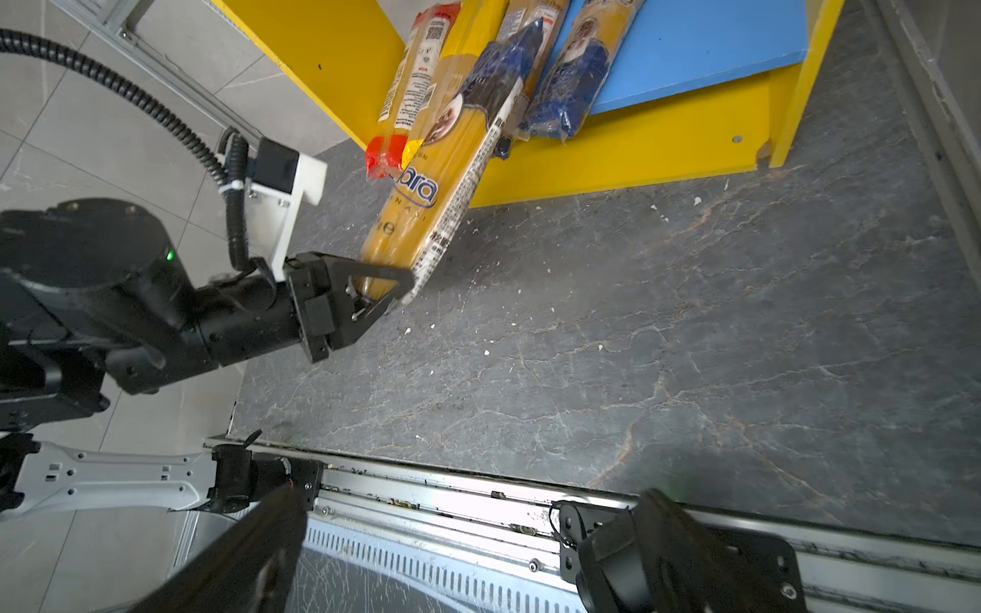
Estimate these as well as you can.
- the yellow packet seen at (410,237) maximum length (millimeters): 267
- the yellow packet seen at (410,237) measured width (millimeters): 60
